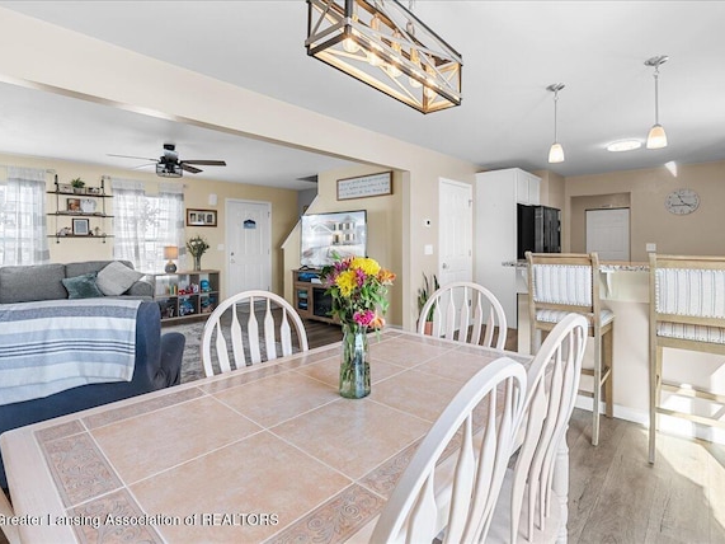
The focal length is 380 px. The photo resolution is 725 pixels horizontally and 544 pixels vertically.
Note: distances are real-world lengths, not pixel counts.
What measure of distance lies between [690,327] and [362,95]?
2.59 metres

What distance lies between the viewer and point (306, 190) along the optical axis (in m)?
7.94

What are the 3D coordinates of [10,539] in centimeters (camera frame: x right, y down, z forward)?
(-70, 53, 74)

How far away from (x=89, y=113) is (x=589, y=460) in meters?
4.63

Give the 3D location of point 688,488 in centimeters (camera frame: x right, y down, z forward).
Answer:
(158, 105, 184)

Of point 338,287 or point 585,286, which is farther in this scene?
point 585,286

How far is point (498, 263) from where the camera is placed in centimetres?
536

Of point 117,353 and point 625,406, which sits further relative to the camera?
point 625,406

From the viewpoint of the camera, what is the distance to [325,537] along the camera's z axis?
635 millimetres

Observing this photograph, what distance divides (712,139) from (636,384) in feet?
11.0

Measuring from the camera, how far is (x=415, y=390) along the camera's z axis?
1.25 meters

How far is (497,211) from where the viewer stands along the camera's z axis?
17.4 feet

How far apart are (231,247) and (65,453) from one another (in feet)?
21.1

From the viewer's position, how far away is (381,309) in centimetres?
126

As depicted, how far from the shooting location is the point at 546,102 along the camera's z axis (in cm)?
309

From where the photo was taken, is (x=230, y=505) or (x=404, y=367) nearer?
(x=230, y=505)

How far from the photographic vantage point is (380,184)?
5.12 meters

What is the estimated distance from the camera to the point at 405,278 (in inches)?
175

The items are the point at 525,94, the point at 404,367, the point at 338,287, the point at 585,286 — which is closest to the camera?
the point at 338,287

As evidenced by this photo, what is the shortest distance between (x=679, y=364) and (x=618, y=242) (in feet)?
14.7

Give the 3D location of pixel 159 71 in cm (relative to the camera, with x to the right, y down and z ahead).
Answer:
(-130, -128, 241)

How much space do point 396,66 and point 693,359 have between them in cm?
251

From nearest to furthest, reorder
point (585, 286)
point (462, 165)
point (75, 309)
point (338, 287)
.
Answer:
point (338, 287) → point (75, 309) → point (585, 286) → point (462, 165)
